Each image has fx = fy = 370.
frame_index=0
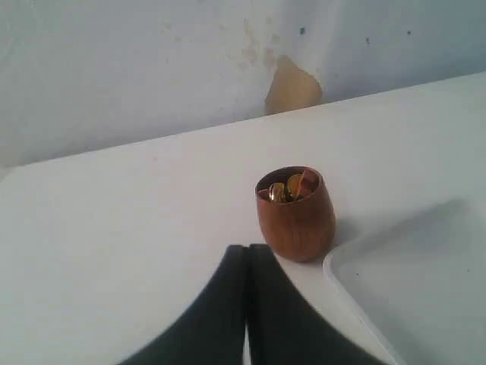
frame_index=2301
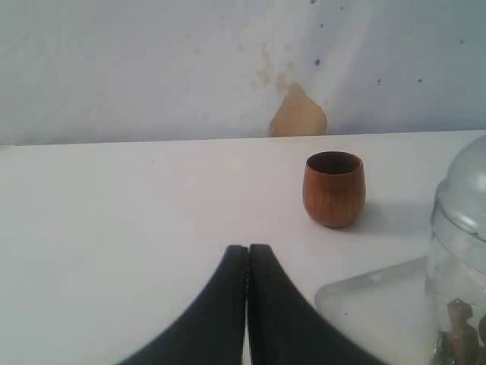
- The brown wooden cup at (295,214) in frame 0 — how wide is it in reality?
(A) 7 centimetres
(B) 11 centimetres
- A
